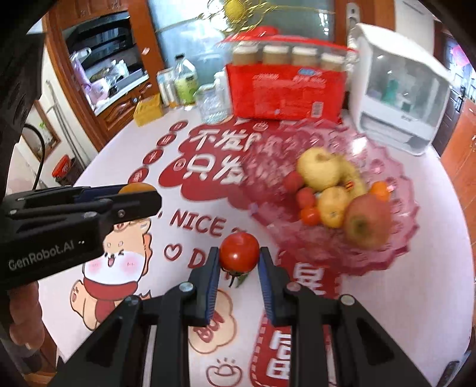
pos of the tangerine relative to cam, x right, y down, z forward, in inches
[8.0, -0.8, 8.0]
